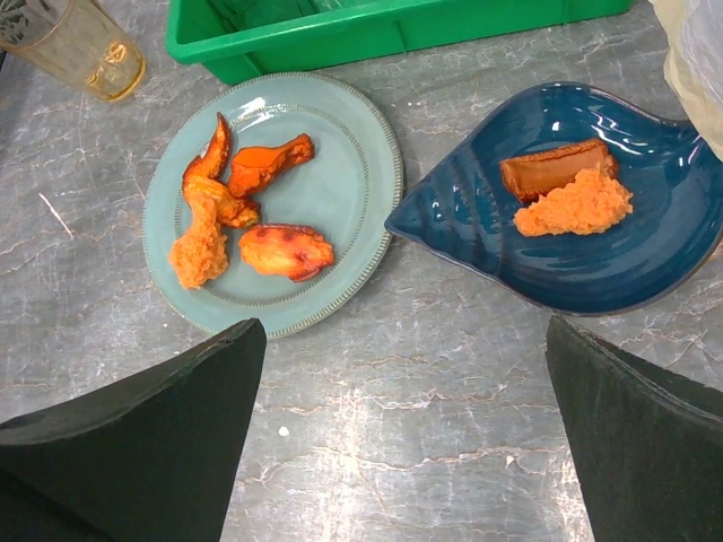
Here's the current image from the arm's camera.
Prompt: For the blue dish seen at column 588, row 276, the stationary target, which direction must the plate seen at column 334, row 194 be moved horizontally in the image?
1. left
2. right
Response: 2. right

Prompt: To put the food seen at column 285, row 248 at the green tray seen at column 252, row 38, which way in the frame must it move? Pick up or down.
1. down
2. up
Response: 2. up

Prompt: For the blue dish seen at column 588, row 276 to end up at the green tray seen at column 252, row 38, does it shift right or left?
1. left
2. right
Response: 1. left

Prompt: Moving the food horizontally to reach the blue dish seen at column 588, row 276: right or left?
1. right
2. left
Response: 1. right

Prompt: which way does the blue dish seen at column 588, row 276 move in the image to get to the green tray seen at column 252, row 38, up or down?
1. up
2. down
Response: 1. up

